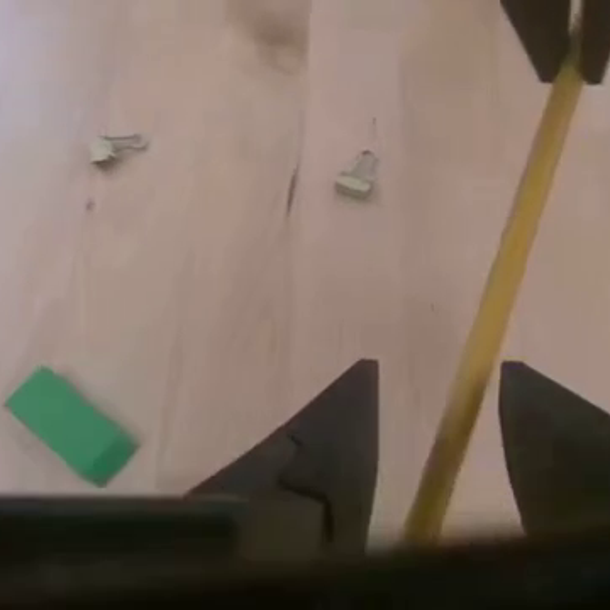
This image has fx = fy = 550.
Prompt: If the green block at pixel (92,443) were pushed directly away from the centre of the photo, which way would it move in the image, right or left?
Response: left

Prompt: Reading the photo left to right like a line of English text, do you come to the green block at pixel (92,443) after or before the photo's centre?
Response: before

